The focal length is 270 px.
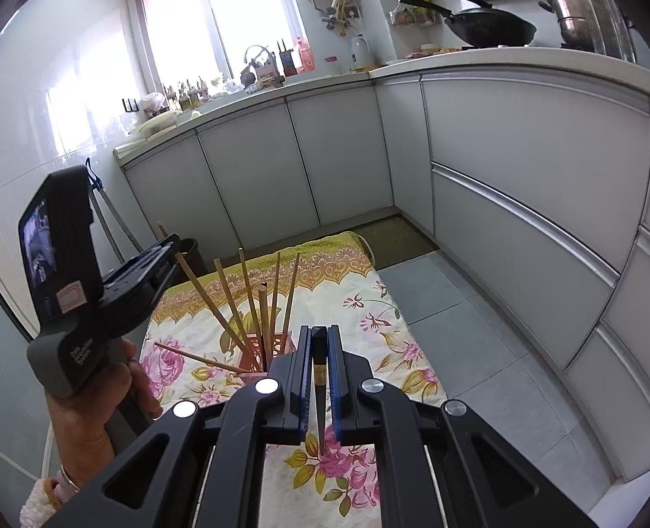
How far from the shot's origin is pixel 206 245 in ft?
4.013

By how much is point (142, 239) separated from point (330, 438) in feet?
3.754

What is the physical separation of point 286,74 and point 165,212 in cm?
107.1

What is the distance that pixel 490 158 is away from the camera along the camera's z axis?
1.811 feet

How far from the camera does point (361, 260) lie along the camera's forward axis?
2.057 ft

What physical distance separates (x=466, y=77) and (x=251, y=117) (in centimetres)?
83.5

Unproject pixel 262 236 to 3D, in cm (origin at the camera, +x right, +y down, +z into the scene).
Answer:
(-30.5, -13.7, 127.6)

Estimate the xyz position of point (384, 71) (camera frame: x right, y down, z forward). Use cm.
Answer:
(23.4, -74.9, 82.0)

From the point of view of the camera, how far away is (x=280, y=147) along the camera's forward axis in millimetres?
1068

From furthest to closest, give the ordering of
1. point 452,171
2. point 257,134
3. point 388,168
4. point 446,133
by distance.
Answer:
point 388,168 > point 257,134 > point 452,171 > point 446,133

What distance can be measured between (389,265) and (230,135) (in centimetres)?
87.8

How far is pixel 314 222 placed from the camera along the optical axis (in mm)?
1310

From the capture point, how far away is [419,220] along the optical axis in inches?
44.30

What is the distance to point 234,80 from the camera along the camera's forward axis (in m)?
1.340

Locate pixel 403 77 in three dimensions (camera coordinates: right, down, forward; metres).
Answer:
(0.285, -0.672, 0.752)

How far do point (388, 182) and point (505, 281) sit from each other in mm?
806

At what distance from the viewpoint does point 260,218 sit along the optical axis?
1.224 metres

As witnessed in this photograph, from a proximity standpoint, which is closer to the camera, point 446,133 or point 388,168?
point 446,133

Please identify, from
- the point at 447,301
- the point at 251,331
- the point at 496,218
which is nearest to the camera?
the point at 251,331

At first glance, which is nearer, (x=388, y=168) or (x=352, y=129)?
(x=352, y=129)

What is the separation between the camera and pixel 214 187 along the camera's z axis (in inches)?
42.81

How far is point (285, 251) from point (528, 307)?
0.703 m

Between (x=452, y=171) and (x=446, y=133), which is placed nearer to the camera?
(x=446, y=133)
